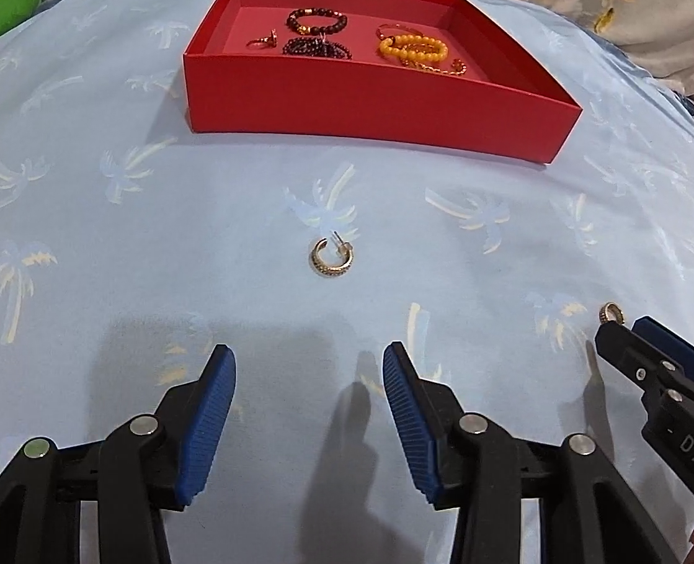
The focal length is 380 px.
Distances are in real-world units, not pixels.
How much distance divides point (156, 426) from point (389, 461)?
0.084 m

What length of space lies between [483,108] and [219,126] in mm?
150

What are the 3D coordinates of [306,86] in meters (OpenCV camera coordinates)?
(-0.019, -0.098, 0.173)

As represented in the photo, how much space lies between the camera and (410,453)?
0.293 ft

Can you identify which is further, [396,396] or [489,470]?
[396,396]

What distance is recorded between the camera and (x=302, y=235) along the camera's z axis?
0.555 feet

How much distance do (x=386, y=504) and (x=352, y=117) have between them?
0.183 metres

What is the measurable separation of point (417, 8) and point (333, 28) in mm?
118

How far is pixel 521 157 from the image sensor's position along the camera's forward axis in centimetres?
22.9

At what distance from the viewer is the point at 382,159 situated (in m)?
0.202

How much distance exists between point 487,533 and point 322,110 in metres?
0.194

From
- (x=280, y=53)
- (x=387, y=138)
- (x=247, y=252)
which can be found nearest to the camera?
(x=247, y=252)

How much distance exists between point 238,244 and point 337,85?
0.309 feet

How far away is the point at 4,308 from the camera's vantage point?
0.387 ft

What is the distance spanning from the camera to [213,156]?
0.602 feet

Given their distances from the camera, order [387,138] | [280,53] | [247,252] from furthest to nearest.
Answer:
1. [280,53]
2. [387,138]
3. [247,252]

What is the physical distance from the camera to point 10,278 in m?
0.125

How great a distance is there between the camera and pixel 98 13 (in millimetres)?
266

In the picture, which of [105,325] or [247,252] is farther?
[247,252]

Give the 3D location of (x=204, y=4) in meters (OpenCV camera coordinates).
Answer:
(-0.139, -0.283, 0.294)

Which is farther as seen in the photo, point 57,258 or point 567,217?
point 567,217

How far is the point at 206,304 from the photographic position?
143 mm

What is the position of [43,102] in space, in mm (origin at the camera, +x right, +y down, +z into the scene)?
(-215, -126, 185)
